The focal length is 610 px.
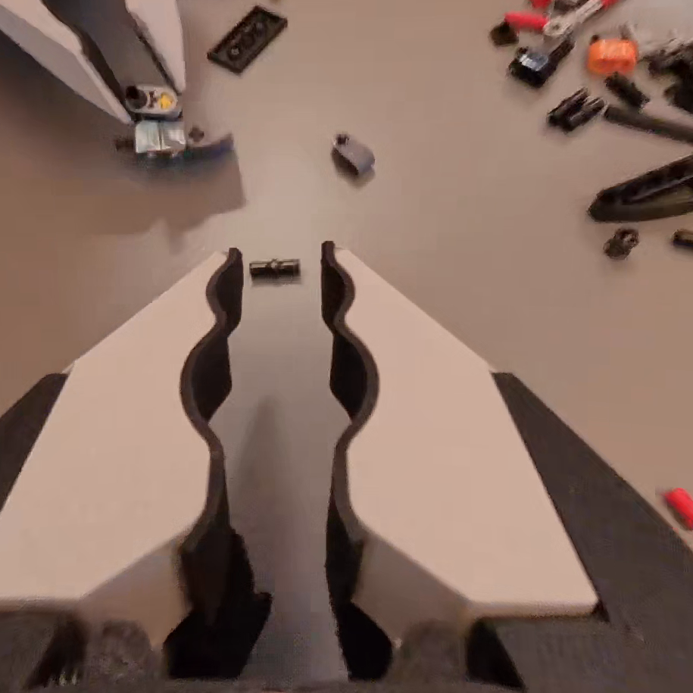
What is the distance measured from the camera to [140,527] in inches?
2.72

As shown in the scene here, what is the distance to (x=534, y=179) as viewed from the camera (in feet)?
0.682

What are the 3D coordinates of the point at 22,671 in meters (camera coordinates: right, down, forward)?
(-0.031, 0.030, 0.056)

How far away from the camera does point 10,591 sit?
0.202 feet

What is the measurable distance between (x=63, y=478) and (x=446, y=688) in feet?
0.160

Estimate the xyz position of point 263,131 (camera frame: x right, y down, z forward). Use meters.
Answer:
(-0.032, -0.079, 0.215)

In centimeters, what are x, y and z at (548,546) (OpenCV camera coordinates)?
(2.2, 2.2, 7.3)

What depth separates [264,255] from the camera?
19.6 cm

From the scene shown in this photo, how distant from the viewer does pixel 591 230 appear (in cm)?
20.1

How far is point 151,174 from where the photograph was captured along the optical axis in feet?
0.679

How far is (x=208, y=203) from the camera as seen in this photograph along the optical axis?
203 mm

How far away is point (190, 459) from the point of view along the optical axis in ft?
0.255

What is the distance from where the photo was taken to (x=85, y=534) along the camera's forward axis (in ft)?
0.222
